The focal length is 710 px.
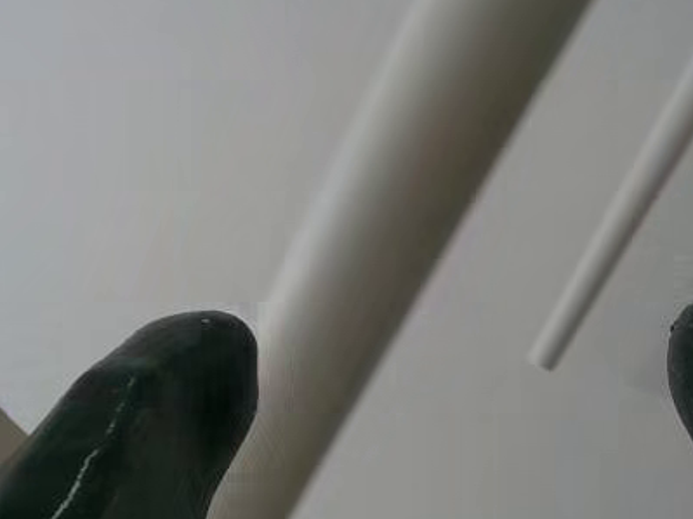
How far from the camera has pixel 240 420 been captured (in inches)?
3.85

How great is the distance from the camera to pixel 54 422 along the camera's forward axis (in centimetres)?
6.7

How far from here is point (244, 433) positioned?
4.08 inches

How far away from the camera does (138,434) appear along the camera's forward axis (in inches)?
2.63

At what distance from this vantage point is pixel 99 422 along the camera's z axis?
0.217ft

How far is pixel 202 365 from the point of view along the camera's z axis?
0.286 feet

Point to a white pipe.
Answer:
(431, 188)
